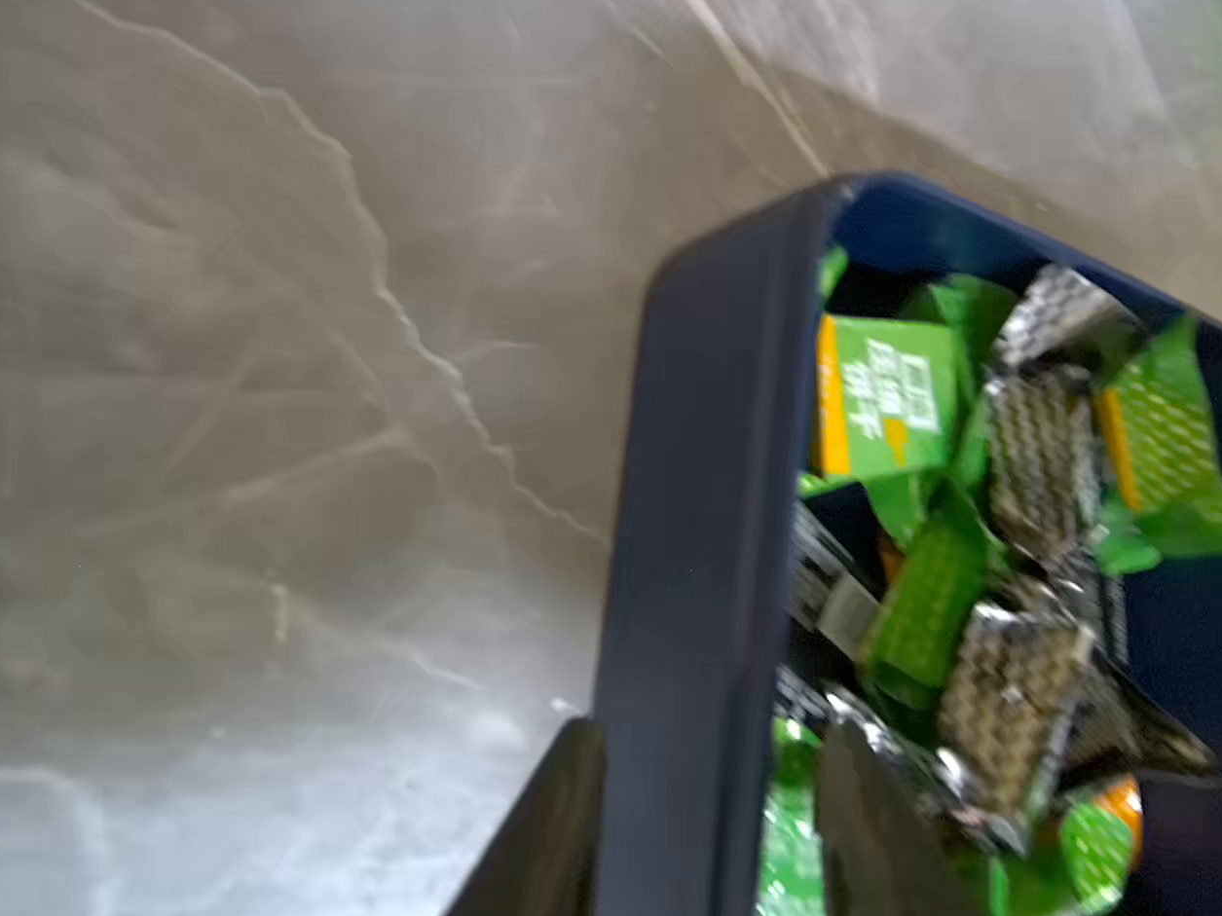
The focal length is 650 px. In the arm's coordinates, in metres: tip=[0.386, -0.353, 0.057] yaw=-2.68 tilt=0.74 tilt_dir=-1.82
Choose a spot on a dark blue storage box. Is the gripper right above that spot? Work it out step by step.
Dark blue storage box: at (692, 644)
Going straight down, the gripper lands at: (574, 651)
Offset right in the picture ≈ 0.007 m
Offset up in the picture ≈ 0.010 m
Picture right, in the arm's axes = (cos(yaw), sin(yaw)) = (cos(-2.68), sin(-2.68)) = (-0.895, -0.445)
Picture up, in the arm's axes = (-sin(yaw), cos(yaw)) = (0.445, -0.895)
Move = offset right × picture right + offset up × picture up = 0.007 × (-0.895, -0.445) + 0.010 × (0.445, -0.895) = (-0.002, -0.012) m
Goal = tip + move = (0.386, -0.353) + (-0.002, -0.012) = (0.384, -0.365) m
Length of the move = √((-0.002)² + (-0.012)²) = 0.012 m
Lined up (within 0.02 m)? 0.012 < 0.02, so yes
